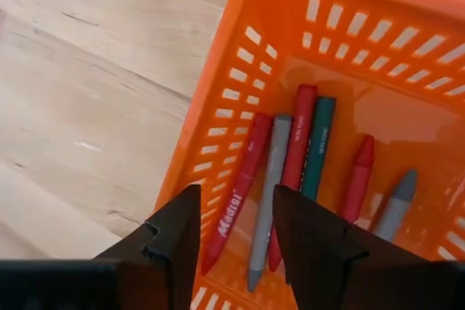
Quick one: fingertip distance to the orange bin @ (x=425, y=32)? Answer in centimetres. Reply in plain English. Right now, the orange bin @ (x=425, y=32) is 7.4 cm from the gripper tips.
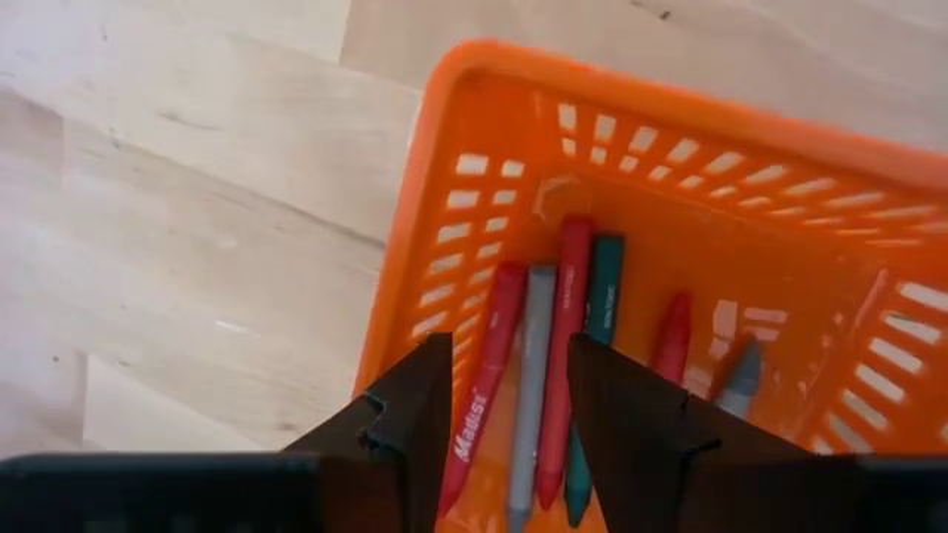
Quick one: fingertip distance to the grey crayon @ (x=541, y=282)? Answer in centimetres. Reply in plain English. Right now, the grey crayon @ (x=541, y=282) is 2.8 cm from the gripper tips.
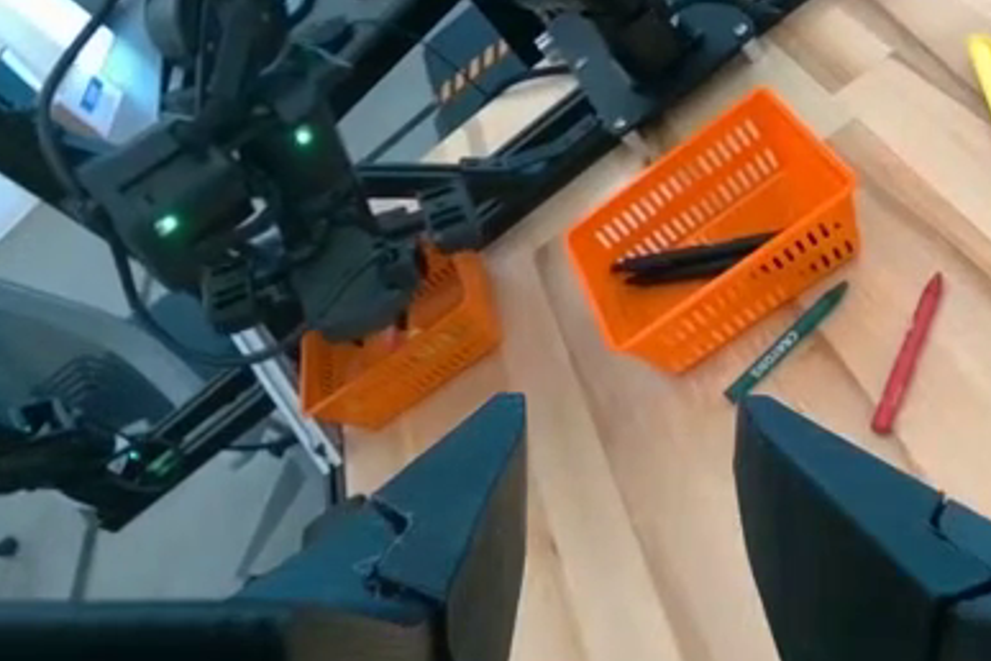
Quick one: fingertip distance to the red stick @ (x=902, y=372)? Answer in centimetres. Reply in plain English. Right now, the red stick @ (x=902, y=372) is 32.3 cm from the gripper tips.
